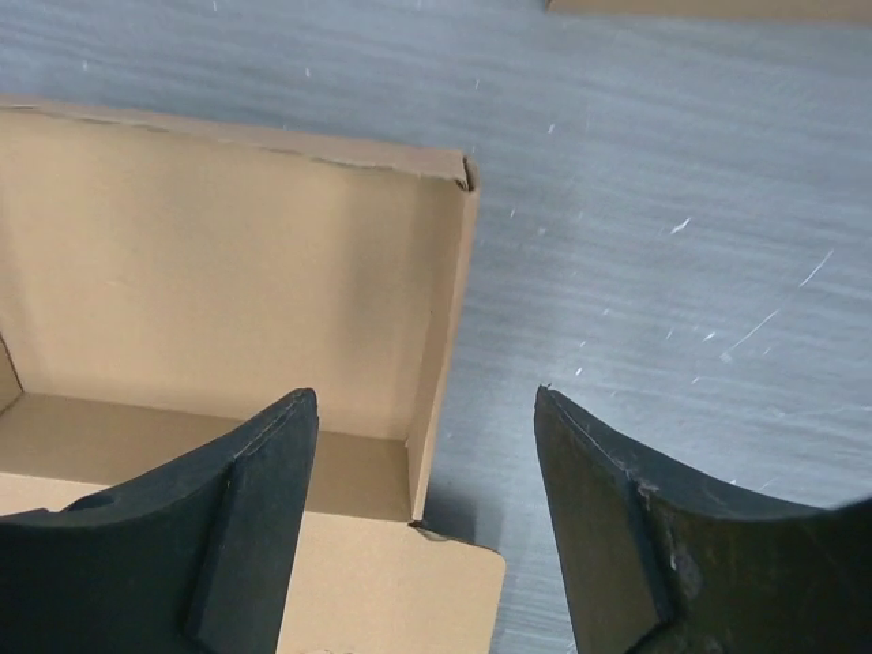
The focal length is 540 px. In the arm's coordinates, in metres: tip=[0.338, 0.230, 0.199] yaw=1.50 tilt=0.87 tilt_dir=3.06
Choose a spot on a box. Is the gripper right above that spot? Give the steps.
Box: pixel (198, 269)
Spot straight below the gripper: (421, 362)
Error right in the picture ≈ -0.121 m
Error up in the picture ≈ 0.052 m
Picture right, in the arm's axes = (cos(yaw), sin(yaw)) = (cos(1.50), sin(1.50)) = (0.071, 0.997)
Picture up, in the arm's axes = (-sin(yaw), cos(yaw)) = (-0.997, 0.071)
Move = error right × picture right + error up × picture up = -0.121 × (0.071, 0.997) + 0.052 × (-0.997, 0.071) = (-0.060, -0.117) m
Target = tip + move = (0.338, 0.230) + (-0.060, -0.117) = (0.278, 0.113) m
Distance to move = √((-0.060)² + (-0.117)²) = 0.131 m
Lined up (within 0.02 m)? 0.131 ≥ 0.02, so no
